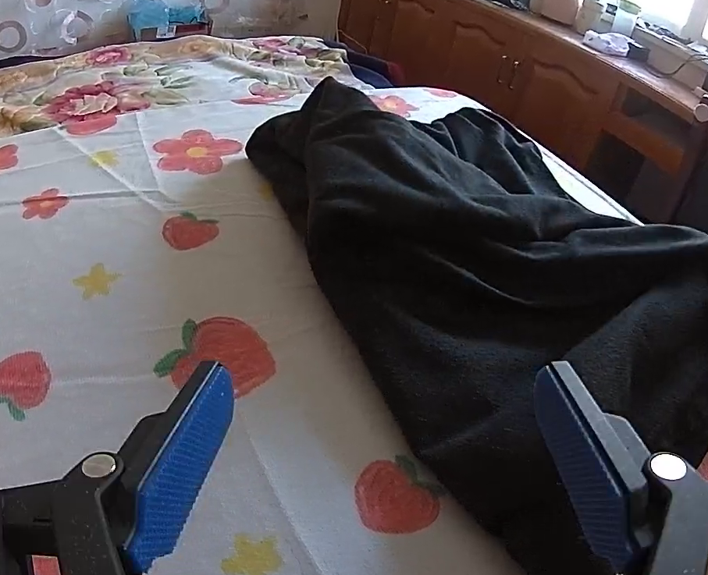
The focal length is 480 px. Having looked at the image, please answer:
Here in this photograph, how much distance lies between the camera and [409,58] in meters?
1.713

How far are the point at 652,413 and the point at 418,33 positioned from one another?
1776 millimetres

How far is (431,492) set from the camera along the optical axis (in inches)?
7.03

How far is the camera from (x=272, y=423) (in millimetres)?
191

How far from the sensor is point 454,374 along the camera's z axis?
0.200 meters

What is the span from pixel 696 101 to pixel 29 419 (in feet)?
4.825

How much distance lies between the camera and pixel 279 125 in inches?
12.83

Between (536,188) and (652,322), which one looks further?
(536,188)

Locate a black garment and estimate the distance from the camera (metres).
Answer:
(473,254), 0.237 metres

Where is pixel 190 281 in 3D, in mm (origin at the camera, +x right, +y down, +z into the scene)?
(-85, -2, 240)

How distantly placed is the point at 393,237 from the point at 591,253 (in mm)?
101

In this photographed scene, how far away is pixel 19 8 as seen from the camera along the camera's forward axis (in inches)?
50.34

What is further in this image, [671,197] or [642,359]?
[671,197]

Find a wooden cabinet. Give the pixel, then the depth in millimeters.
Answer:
(513, 58), 1331 millimeters

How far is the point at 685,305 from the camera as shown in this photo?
0.193 meters

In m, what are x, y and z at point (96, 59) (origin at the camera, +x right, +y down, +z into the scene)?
(-0.701, -0.586, 1.048)

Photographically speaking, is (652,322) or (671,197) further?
(671,197)

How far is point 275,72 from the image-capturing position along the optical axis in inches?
44.01

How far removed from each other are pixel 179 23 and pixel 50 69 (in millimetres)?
779
